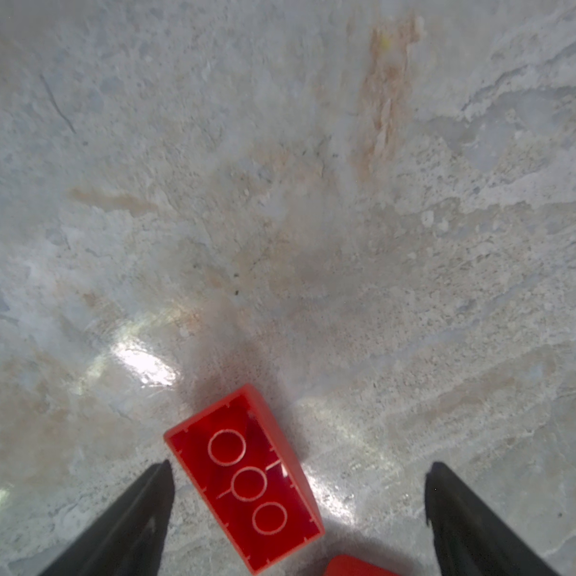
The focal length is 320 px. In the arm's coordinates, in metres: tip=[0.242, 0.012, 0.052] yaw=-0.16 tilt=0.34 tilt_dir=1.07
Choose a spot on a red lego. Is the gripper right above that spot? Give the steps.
Red lego: at (230, 447)
Where the gripper would land: (283, 406)
Gap right in the picture ≈ -0.020 m
Gap up in the picture ≈ -0.005 m
Picture right, in the arm's axes = (cos(yaw), sin(yaw)) = (cos(-0.16), sin(-0.16)) = (0.987, -0.159)
Picture up, in the arm's axes = (-sin(yaw), cos(yaw)) = (0.159, 0.987)
Move = gap right × picture right + gap up × picture up = -0.020 × (0.987, -0.159) + (-0.005) × (0.159, 0.987) = (-0.021, -0.002) m
New position = tip + move = (0.242, 0.012) + (-0.021, -0.002) = (0.221, 0.010) m
Length of the move = √((-0.021)² + (-0.002)²) = 0.021 m
Lined up (within 0.02 m)? 0.021 ≥ 0.02, so no
